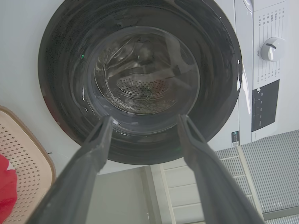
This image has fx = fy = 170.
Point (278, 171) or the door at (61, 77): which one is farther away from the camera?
point (278, 171)
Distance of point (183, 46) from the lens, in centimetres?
38.9
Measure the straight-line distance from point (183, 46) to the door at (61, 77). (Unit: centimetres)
30.1
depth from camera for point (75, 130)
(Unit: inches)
18.3
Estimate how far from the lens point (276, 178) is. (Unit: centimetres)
144.8
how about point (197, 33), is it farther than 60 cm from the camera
No.
